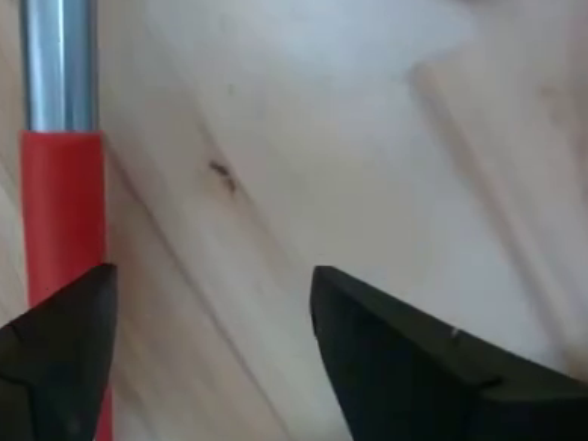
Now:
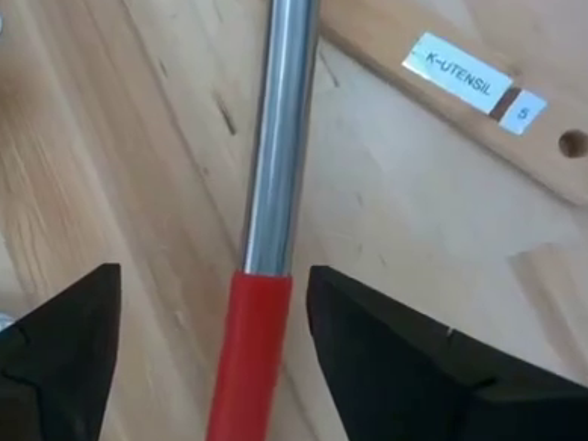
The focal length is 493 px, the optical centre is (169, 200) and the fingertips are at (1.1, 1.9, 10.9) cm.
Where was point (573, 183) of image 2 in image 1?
out of view
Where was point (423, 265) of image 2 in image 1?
[307, 97]
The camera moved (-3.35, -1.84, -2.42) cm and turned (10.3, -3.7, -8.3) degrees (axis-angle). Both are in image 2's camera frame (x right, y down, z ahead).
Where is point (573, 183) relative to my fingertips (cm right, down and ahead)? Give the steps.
Same point in image 1: out of view, so can't triangulate
Depth by eye ~ 14.3 cm
Right of the camera ~ 11.9 cm
Down from the camera ~ -0.5 cm
Offset = (right, down, depth) - fingertips = (11.9, -0.5, 14.3) - (1.1, 1.9, 10.9) = (10.8, -2.4, 3.4) cm
Between the fingers? no
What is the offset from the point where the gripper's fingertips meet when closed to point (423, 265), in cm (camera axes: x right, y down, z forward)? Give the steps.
Same point in image 1: (307, 97)
Lens distortion: small
Corrected for the turn = (307, 97) rotated by (-10.3, 3.7, 8.3) degrees = (346, 209)
Shift in x = 346 - 423 = -77 px
Pixels from centre = 346 - 169 = 177 px
Depth = (focal length * move right - pixels from centre * move ahead) / shift = (493 * (-3.35) - 177 * (-2.42)) / (-77) = (-1651.55 - (-428.34)) / (-77) = -1223.21 / (-77) = 15.9 cm
Right of the camera = (x - centre x) * depth / focal length = (423 - 169) * 15.9 / 493 = 8.2 cm
Down from the camera = (y - centre y) * depth / focal length = (265 - 200) * 15.9 / 493 = 2.1 cm
Offset = (right, down, depth) - fingertips = (8.2, 2.1, 15.9) - (1.1, 1.9, 10.9) = (7.1, 0.2, 5.0) cm
Between the fingers? no
